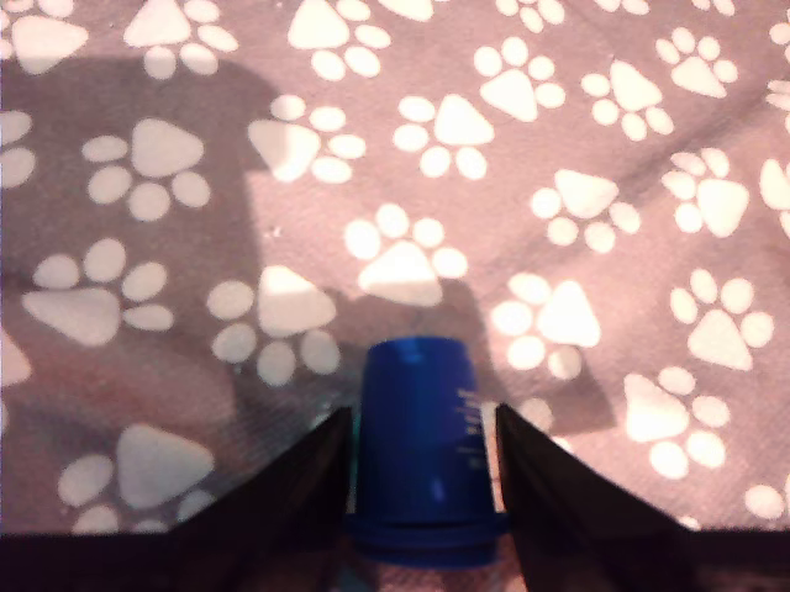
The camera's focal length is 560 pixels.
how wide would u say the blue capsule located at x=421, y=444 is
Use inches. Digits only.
1.1
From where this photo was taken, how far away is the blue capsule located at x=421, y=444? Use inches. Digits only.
4.2
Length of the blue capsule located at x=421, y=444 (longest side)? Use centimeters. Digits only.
4.4
